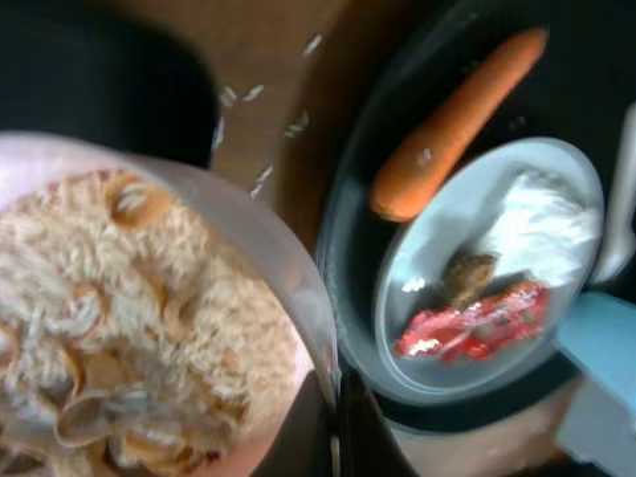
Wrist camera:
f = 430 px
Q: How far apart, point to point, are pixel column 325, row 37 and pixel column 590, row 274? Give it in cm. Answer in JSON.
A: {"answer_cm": 30.9}
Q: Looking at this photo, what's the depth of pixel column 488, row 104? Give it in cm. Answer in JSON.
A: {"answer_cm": 22.2}
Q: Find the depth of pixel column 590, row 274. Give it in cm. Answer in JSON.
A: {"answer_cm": 36.0}
